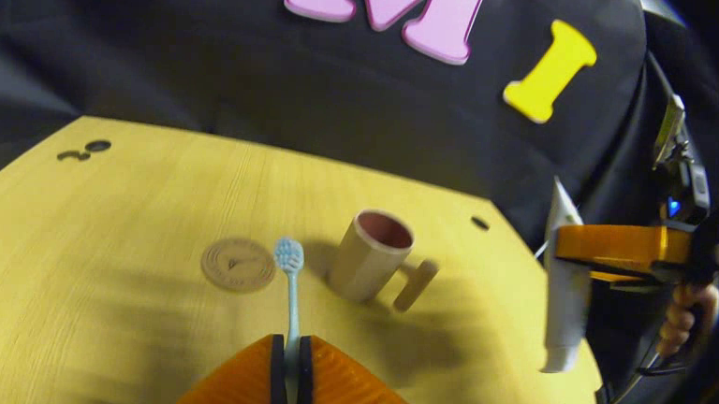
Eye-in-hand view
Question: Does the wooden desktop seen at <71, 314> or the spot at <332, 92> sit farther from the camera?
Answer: The spot at <332, 92>.

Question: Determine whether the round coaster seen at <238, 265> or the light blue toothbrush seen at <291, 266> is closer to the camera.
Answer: The light blue toothbrush.

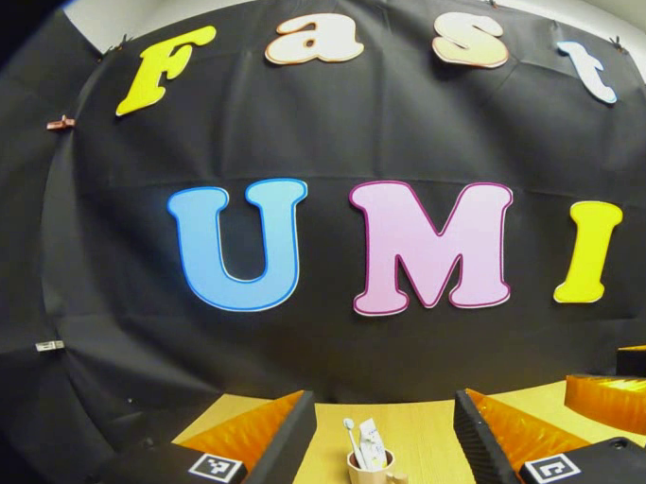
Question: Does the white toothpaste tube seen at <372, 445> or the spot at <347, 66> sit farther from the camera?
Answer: The spot at <347, 66>.

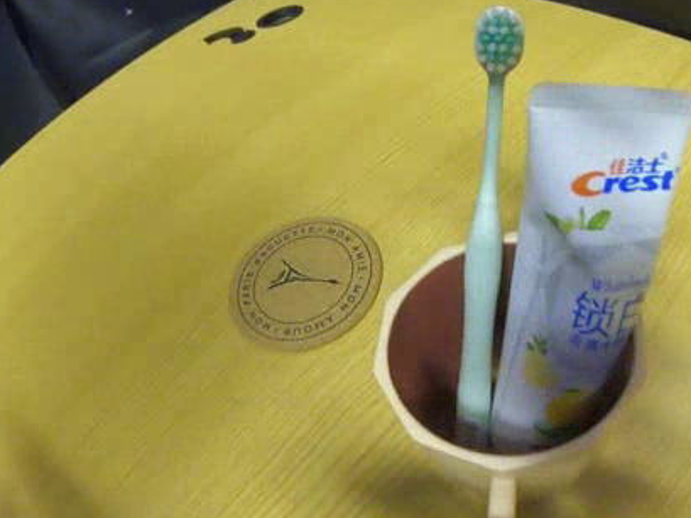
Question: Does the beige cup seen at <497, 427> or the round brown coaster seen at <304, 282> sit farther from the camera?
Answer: The round brown coaster.

